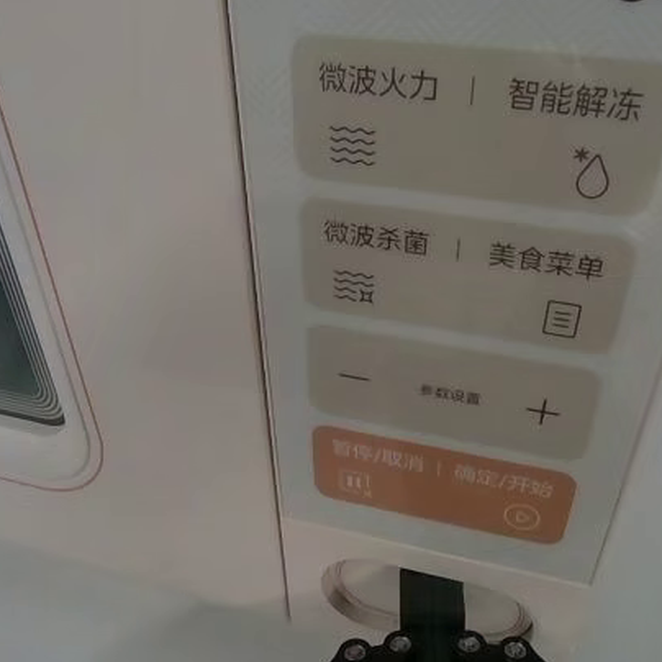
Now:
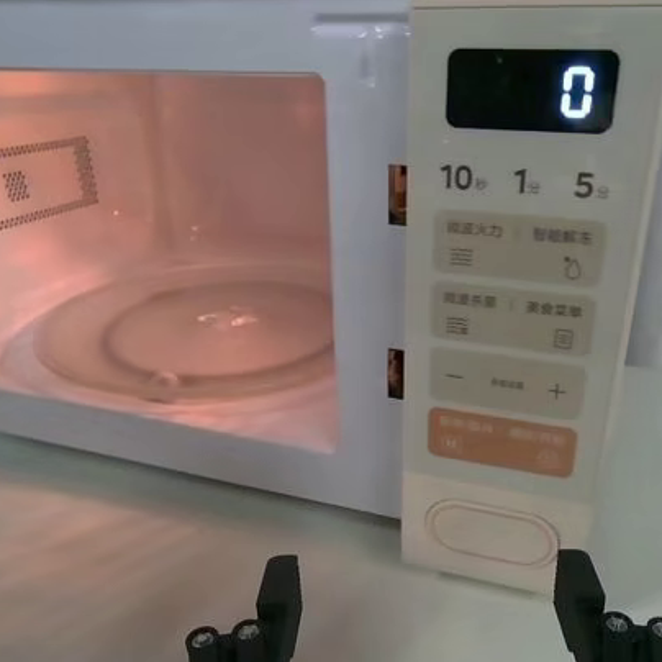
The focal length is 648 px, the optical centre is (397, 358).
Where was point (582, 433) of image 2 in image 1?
[585, 480]
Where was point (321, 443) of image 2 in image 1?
hidden
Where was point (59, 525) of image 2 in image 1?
out of view
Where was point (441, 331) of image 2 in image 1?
[324, 296]
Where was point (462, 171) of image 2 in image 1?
out of view
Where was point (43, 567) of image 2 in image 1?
out of view
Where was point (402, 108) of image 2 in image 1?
out of view
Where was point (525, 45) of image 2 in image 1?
out of view
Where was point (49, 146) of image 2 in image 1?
out of view
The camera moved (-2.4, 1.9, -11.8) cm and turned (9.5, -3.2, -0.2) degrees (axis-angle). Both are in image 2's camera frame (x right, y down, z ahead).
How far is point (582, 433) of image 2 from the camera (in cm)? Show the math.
Same point in image 1: (585, 480)
Lens distortion: small
Corrected for the turn = (585, 480) rotated by (-9.5, 3.2, 0.2) degrees = (634, 600)
Parallax in y = 600 - 433 = 167 px
Pixels from centre = 600 - 358 = 242 px
Depth = (focal length * move down - pixels from centre * move ahead) / parallax = (648 * 1.9 - 242 * (-11.8)) / 167 = (1231.2 - (-2855.6)) / 167 = 4086.8 / 167 = 24.5 cm
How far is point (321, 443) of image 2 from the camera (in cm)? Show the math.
Same point in image 1: hidden, so can't triangulate
Estimated depth: about 32.7 cm
